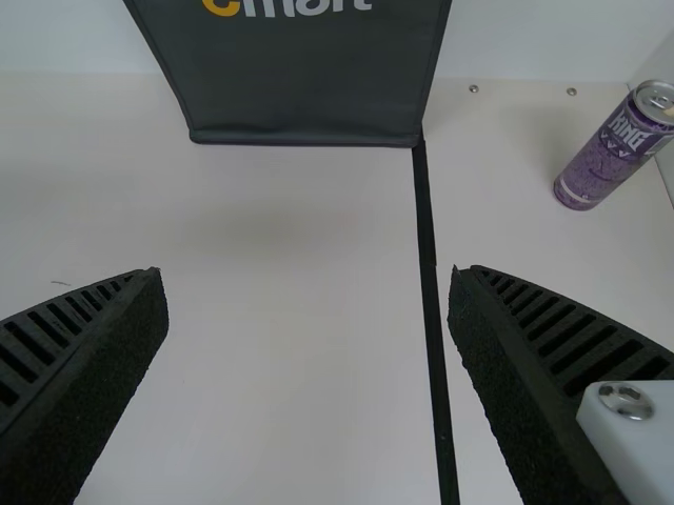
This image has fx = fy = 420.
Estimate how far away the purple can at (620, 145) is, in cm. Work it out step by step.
True size ≈ 5.4 cm
Edges: (600, 128), (642, 165)
Size in pixels = √((642 − 600)² + (165 − 128)²) = 56 px
Depth = focal length × true size ÷ size in pixels = 420 × 5.4 ÷ 56 = 40.5 cm
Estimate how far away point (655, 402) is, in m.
0.061
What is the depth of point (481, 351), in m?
0.093
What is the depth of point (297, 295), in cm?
45.2
